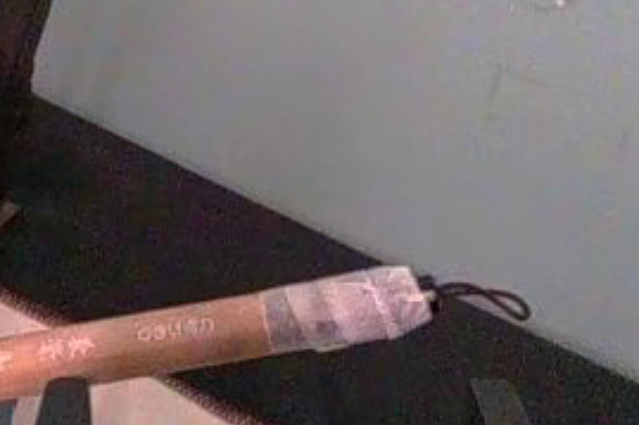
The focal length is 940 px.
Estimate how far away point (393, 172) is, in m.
0.46
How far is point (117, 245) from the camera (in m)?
0.40
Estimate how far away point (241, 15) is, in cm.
45.2
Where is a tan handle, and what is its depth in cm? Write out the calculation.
Pixel: (376, 302)
Opposite edges: (151, 312), (163, 373)
Size in the image = sqrt((163 - 151)**2 + (373 - 312)**2) = 62 px
Physical size ~ 1.3 cm
Depth = focal length * physical size / size in the image = 940 * 1.3 / 62 = 19.7 cm
